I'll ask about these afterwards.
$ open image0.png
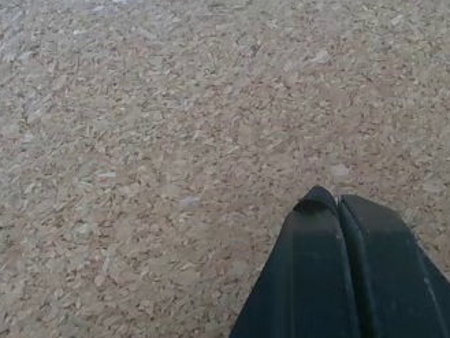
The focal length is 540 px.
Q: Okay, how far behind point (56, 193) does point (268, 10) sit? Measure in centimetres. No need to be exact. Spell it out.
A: three centimetres
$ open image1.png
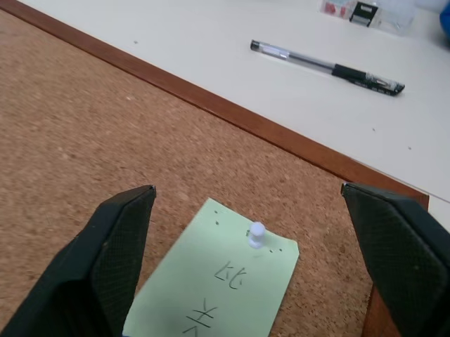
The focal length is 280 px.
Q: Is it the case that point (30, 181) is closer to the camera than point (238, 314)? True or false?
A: false
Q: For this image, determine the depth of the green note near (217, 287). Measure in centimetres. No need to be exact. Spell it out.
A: eleven centimetres
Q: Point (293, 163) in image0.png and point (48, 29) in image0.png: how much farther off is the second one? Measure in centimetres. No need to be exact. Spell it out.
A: four centimetres
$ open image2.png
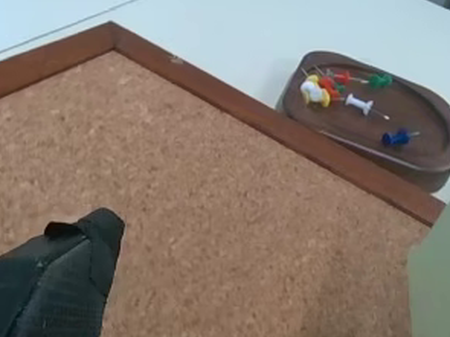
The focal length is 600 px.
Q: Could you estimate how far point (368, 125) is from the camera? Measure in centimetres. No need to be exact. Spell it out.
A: twenty-nine centimetres
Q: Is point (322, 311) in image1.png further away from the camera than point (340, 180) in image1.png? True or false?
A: false
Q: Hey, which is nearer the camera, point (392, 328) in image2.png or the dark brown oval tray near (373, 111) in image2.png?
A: point (392, 328) in image2.png
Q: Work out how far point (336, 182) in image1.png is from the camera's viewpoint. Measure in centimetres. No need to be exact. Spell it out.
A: sixteen centimetres
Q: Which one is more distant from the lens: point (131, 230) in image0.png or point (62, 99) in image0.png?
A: point (62, 99) in image0.png
